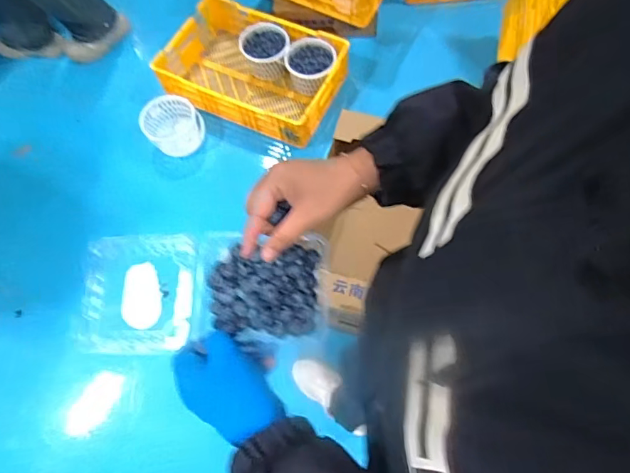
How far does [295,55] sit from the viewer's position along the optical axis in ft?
5.67

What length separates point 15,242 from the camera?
184.6 cm

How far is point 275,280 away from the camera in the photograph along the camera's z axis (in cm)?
44.0

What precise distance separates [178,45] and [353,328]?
1.93 metres

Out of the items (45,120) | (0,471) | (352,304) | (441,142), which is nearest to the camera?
(441,142)

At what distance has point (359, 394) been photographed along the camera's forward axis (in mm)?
411

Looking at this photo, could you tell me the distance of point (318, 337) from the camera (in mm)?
426

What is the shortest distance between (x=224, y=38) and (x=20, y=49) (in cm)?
81.7

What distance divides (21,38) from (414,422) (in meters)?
2.25

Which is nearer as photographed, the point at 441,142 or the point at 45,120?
the point at 441,142

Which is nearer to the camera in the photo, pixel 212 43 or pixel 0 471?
pixel 0 471

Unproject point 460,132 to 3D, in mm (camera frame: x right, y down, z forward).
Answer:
(124, -89, 382)

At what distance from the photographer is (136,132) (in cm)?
182.8

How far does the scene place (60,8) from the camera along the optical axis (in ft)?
6.20

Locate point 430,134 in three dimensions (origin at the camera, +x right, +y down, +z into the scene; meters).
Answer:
(0.101, -0.088, 0.391)

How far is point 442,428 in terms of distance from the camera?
7.87 inches

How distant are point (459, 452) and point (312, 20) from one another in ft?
6.28

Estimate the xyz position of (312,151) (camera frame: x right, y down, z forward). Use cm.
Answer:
(-0.7, -34.3, 184.3)

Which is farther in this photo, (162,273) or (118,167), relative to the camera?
(118,167)

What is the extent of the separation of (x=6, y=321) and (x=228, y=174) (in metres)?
0.99

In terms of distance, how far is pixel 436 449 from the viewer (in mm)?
200

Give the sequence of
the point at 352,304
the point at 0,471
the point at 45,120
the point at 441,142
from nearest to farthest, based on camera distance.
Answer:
the point at 441,142 < the point at 352,304 < the point at 0,471 < the point at 45,120

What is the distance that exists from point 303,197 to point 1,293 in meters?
1.88
